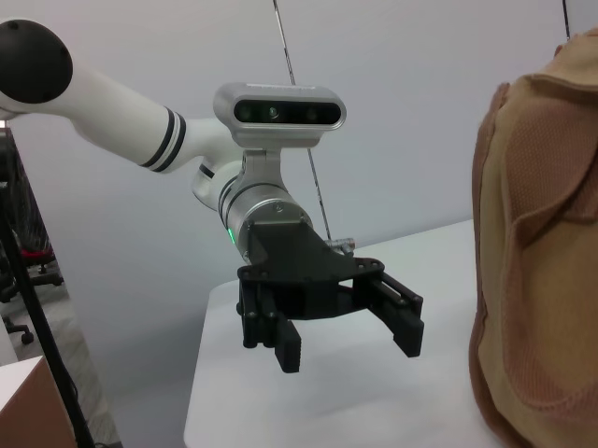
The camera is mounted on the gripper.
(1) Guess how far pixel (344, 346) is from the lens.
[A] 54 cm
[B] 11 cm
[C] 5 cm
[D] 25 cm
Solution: A
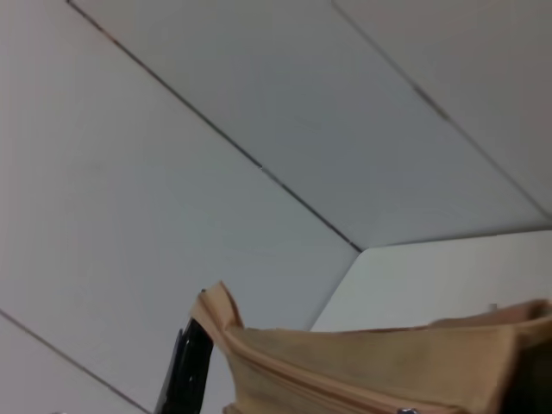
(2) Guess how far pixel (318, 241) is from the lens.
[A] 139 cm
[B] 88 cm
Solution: B
